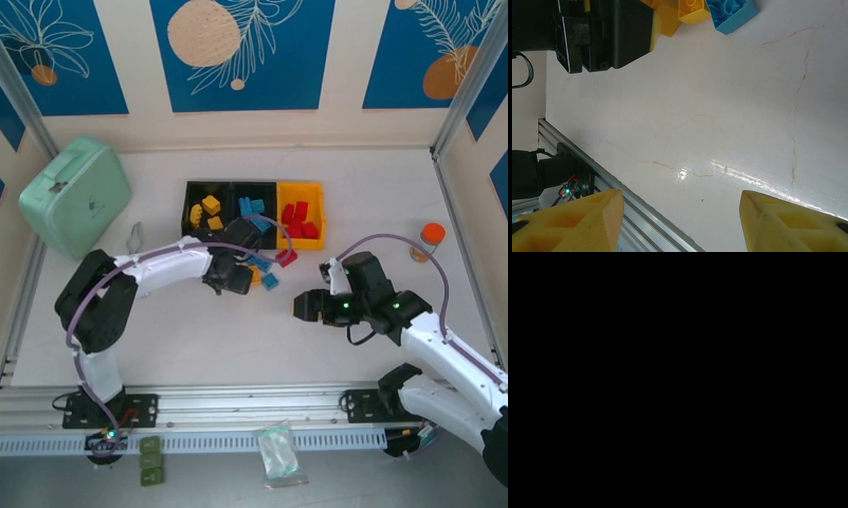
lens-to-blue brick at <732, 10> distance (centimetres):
17.5
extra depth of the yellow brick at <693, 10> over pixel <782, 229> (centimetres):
13.7
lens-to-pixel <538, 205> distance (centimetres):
71.0
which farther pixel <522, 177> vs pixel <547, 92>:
pixel <547, 92>
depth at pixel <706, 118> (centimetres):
21.6
